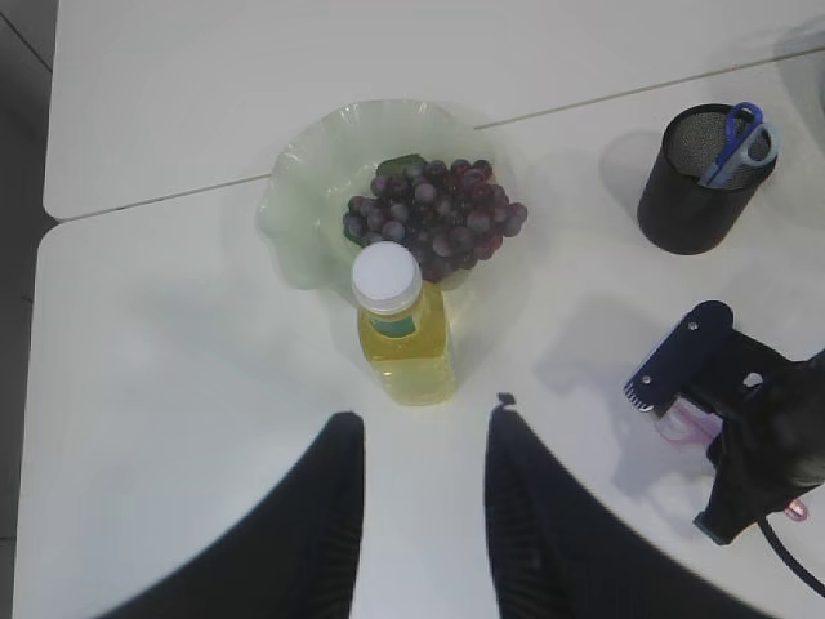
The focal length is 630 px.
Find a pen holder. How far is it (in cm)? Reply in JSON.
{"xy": [686, 218], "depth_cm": 51.4}
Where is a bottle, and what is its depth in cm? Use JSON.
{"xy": [402, 319], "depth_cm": 38.9}
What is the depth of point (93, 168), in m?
0.698
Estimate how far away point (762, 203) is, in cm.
57.6
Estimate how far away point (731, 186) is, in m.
0.515
